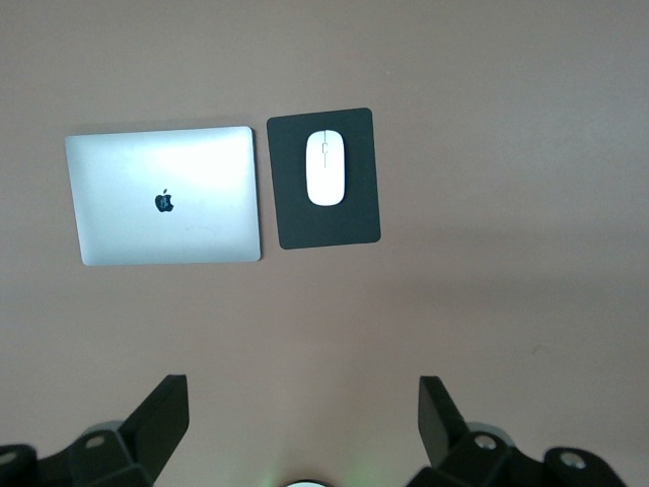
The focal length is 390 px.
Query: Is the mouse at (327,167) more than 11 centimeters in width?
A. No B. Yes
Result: A. No
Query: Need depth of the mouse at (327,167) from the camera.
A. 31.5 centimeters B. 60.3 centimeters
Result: B. 60.3 centimeters
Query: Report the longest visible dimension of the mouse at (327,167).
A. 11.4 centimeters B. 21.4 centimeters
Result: A. 11.4 centimeters
